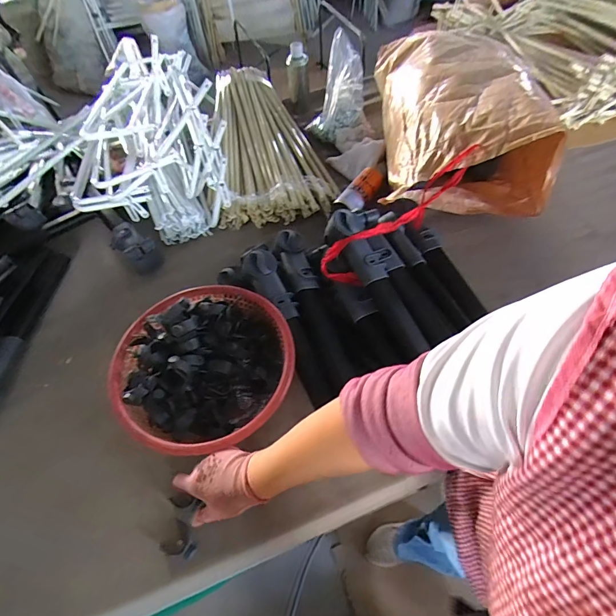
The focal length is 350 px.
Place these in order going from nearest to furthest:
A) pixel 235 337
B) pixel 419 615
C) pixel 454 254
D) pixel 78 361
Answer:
1. pixel 235 337
2. pixel 78 361
3. pixel 454 254
4. pixel 419 615

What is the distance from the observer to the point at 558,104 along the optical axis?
3.435 feet

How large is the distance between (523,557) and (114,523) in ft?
1.869

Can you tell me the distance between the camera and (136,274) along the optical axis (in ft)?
2.731

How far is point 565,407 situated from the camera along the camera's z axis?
17.8cm

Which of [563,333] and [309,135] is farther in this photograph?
[309,135]

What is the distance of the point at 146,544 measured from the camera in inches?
20.64

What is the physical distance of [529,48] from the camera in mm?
1245

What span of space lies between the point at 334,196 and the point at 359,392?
0.686 meters

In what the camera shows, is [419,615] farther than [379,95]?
No

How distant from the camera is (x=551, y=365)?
19.3 centimetres

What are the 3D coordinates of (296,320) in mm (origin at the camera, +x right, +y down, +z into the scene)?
(-21, 24, 670)

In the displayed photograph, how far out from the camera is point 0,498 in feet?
1.859

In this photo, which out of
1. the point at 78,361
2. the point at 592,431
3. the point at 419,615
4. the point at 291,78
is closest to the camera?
the point at 592,431

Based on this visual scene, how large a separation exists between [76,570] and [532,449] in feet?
2.080

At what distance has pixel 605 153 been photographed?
1.027 metres

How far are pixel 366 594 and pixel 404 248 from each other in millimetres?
1012

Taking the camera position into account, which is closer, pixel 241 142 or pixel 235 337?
pixel 235 337

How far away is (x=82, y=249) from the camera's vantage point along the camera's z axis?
0.885m

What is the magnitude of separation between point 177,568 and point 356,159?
3.305ft

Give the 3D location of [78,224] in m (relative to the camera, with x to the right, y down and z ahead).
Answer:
(-0.604, -0.219, 0.931)

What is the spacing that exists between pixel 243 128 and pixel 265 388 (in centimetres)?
82.0

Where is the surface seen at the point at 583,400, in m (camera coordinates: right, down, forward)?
(0.133, 0.045, 0.170)
